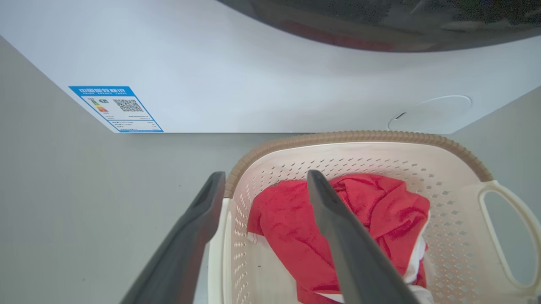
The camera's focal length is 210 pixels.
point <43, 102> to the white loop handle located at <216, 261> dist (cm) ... 46
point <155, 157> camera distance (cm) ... 35
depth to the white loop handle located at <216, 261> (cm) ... 18
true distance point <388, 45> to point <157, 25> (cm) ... 17
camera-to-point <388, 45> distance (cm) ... 14
